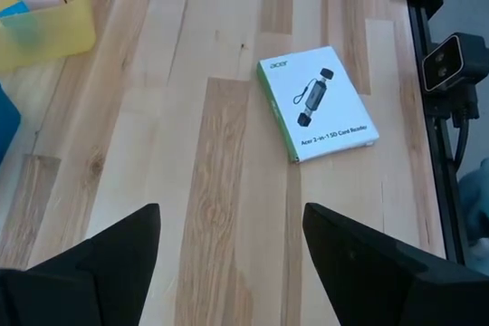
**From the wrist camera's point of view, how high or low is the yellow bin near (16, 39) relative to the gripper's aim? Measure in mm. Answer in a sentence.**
In the gripper frame, the vertical correction needed to align with the yellow bin is 76 millimetres up.

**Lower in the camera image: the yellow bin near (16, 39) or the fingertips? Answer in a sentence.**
The fingertips are lower in the camera image.

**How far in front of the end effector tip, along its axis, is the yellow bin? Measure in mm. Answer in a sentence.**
The axial distance from the jaws to the yellow bin is 229 millimetres.

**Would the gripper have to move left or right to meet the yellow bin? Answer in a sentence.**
Horizontally, the yellow bin is offset from the gripper to the left.

